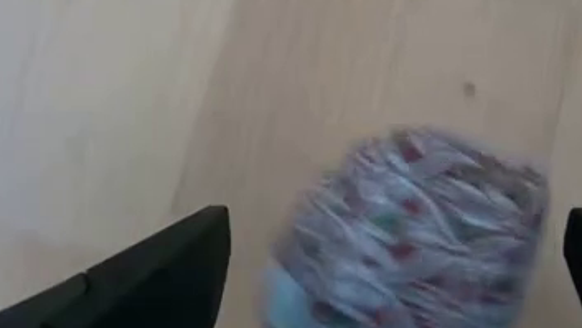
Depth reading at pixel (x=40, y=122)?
0.156 m
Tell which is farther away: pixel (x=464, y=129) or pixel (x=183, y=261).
Pixel (x=464, y=129)
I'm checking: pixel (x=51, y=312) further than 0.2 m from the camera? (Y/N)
N
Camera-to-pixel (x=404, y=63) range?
0.143 m
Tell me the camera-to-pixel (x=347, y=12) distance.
0.147 m
